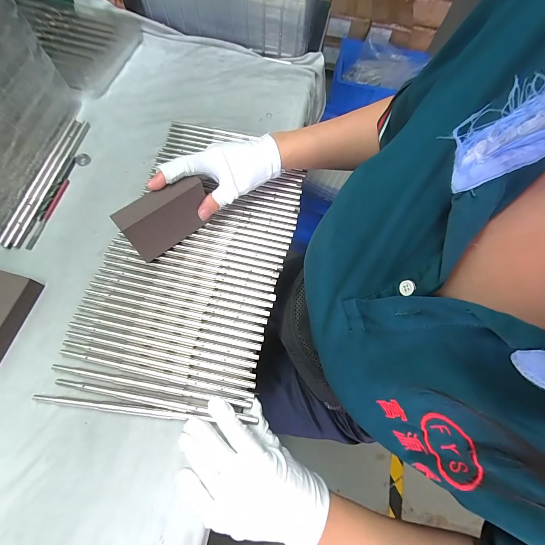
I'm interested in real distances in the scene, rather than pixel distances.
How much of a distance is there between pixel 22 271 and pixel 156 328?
0.184 metres

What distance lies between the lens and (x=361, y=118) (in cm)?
34.7

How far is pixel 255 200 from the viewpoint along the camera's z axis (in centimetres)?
38.6

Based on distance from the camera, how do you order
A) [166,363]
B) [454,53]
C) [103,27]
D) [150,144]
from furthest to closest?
[103,27], [150,144], [166,363], [454,53]

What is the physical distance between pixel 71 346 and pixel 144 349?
0.081m

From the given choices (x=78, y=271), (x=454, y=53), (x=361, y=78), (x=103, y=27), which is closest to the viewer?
(x=454, y=53)

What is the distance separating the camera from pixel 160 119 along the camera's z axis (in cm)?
43.8

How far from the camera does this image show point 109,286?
1.101 ft

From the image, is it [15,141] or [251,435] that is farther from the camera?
[15,141]

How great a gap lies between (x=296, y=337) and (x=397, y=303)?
0.212m

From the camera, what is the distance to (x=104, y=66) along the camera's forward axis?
1.488ft

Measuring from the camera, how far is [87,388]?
0.295m

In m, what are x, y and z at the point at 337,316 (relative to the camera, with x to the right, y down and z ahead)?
(0.054, 0.037, 0.234)

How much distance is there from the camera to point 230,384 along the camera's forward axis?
0.300 meters

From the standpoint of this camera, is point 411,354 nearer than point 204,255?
Yes

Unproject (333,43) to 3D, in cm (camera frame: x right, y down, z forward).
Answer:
(29.2, -110.1, 135.8)

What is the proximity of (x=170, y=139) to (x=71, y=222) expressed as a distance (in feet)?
0.595

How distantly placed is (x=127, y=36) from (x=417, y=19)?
5.530ft

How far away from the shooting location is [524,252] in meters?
0.143

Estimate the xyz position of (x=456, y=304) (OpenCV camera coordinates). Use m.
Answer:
(0.101, 0.018, 0.155)

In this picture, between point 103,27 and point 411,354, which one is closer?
point 411,354

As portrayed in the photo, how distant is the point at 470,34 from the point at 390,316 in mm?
203

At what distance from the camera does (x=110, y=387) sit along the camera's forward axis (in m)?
0.295
